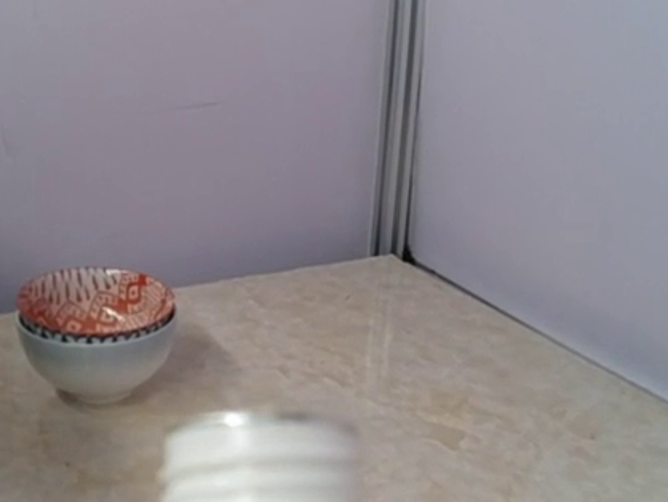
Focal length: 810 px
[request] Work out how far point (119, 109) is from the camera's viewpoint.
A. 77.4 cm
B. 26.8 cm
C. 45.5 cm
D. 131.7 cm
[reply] A. 77.4 cm
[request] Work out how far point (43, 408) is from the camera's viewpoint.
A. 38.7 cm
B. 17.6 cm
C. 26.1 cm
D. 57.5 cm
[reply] D. 57.5 cm
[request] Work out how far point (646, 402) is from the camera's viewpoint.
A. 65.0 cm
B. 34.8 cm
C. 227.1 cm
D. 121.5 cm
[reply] A. 65.0 cm
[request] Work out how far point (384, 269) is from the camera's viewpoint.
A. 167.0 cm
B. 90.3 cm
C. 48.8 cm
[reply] B. 90.3 cm
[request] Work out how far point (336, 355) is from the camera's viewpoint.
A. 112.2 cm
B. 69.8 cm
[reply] B. 69.8 cm
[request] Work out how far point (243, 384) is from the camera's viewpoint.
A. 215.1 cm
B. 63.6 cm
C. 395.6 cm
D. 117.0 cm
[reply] B. 63.6 cm
